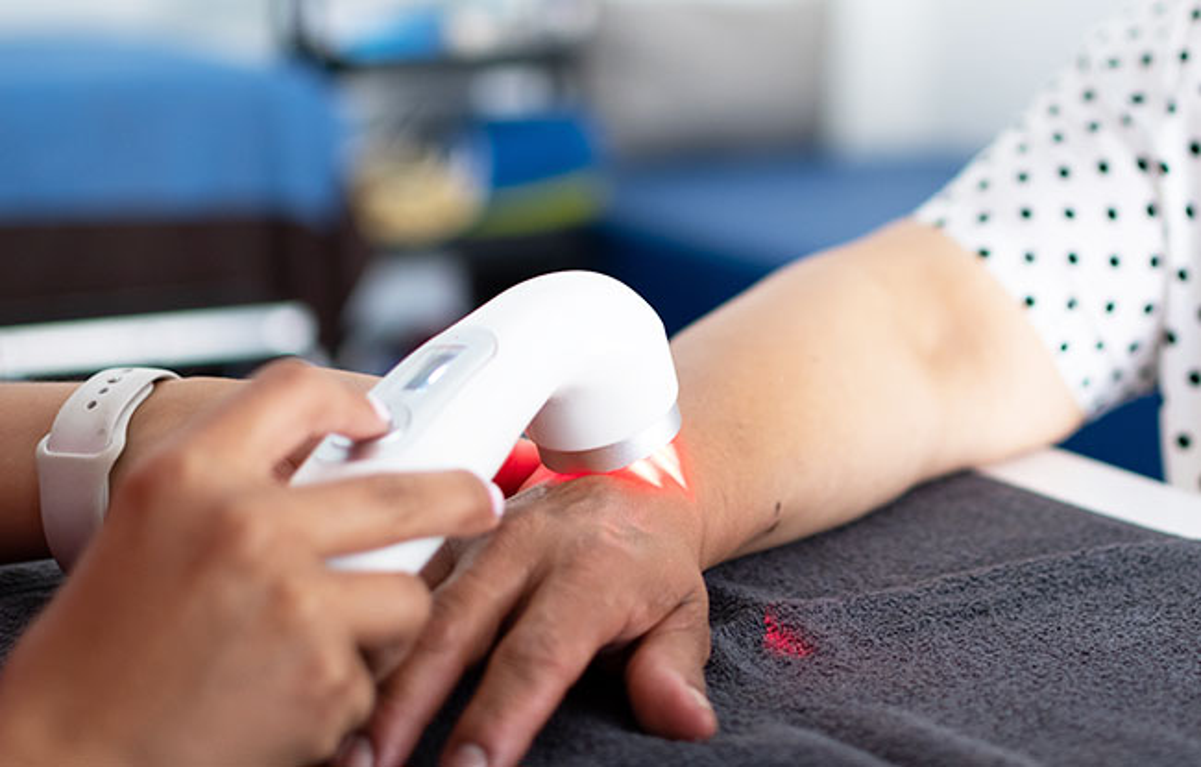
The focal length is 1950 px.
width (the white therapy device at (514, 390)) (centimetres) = 5.6
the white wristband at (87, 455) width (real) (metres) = 0.024
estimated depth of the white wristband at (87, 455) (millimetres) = 646
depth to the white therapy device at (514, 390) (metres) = 0.585
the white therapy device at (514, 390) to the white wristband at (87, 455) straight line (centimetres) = 15.8
